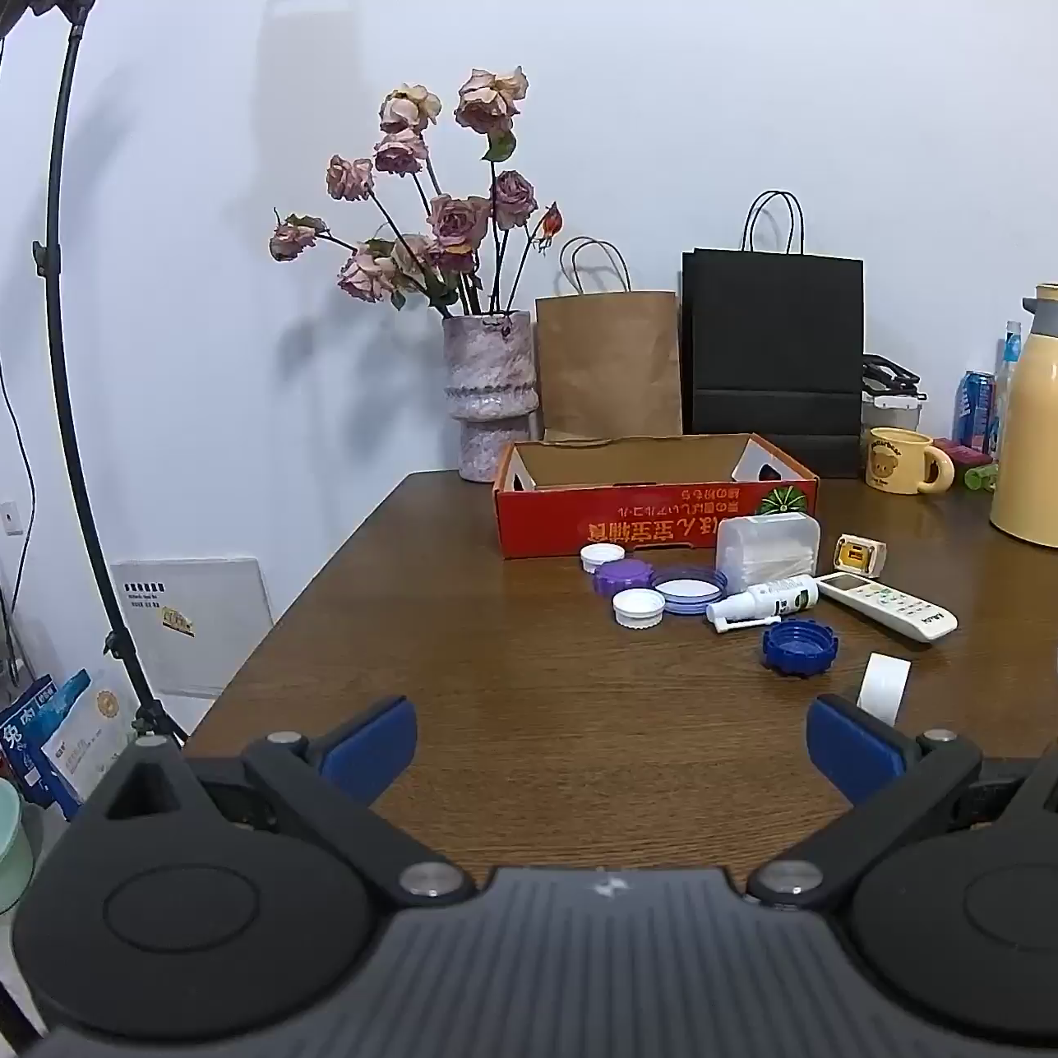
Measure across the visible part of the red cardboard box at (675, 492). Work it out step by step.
Physical size ~ 32.9 cm
Endpoints: (494, 501), (817, 485)
Size in the image = sqrt((817 - 494)**2 + (501 - 485)**2) = 323 px
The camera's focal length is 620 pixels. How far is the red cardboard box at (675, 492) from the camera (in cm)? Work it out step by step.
Depth = focal length * physical size / size in the image = 620 * 32.9 / 323 = 63.2 cm
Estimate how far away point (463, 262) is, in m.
0.686
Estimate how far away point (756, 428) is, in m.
0.850
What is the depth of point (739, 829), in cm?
28.7
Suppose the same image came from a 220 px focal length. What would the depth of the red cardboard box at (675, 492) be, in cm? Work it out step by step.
Depth = focal length * physical size / size in the image = 220 * 32.9 / 323 = 22.4 cm
